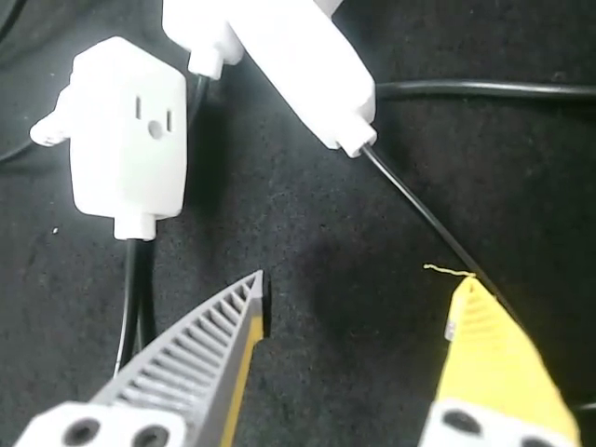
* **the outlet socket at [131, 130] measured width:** 51 millimetres
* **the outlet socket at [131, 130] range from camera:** 120 millimetres
